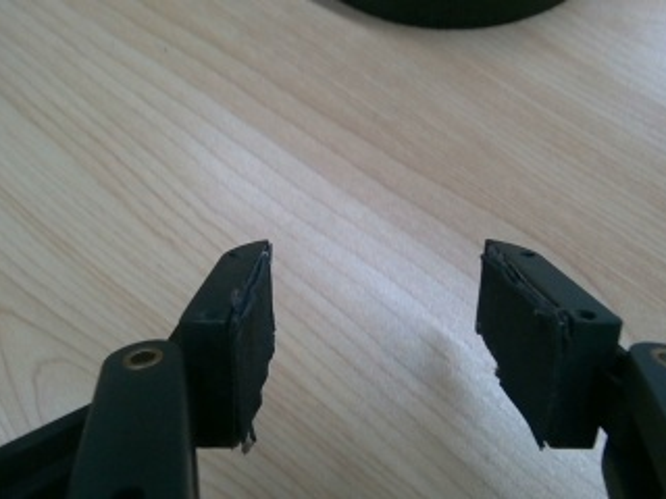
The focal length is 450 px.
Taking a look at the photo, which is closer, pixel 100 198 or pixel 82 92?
pixel 100 198

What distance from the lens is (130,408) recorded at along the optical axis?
5.8cm

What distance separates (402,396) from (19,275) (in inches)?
5.54

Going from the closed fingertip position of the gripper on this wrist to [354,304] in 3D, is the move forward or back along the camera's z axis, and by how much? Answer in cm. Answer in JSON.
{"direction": "forward", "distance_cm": 3.5}

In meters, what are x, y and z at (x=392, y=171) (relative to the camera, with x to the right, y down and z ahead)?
(0.022, -0.028, 0.164)

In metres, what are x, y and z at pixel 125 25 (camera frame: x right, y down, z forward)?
(-0.094, -0.102, 0.205)

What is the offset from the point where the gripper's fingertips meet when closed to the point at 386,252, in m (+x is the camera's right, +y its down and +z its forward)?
(0.008, -0.005, 0.041)

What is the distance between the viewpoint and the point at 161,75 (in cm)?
19.2

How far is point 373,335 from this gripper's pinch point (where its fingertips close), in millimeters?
37

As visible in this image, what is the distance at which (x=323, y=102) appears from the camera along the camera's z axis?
0.179 meters

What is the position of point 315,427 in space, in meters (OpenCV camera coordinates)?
(-0.005, 0.053, 0.135)

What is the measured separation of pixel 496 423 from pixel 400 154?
95mm

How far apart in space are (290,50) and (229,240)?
0.289 feet

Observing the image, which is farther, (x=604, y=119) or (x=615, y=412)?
(x=604, y=119)

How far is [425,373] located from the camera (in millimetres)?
137

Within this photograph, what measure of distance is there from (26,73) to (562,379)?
0.236m

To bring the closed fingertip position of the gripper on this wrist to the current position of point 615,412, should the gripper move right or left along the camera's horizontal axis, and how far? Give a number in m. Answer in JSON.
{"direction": "right", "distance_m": 0.033}

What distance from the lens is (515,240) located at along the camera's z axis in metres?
0.151

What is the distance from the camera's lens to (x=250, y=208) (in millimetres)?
164

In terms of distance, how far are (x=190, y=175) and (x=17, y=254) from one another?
0.069 metres

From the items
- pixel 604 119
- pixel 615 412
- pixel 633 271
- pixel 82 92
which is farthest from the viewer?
pixel 82 92

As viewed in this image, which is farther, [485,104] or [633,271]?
[485,104]

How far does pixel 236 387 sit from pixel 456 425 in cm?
8.4

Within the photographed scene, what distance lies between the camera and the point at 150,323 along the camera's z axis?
0.151 m

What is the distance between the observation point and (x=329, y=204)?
0.161 metres

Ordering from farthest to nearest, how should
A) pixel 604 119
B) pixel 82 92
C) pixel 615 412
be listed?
pixel 82 92 → pixel 604 119 → pixel 615 412

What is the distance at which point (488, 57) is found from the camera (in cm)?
18.0
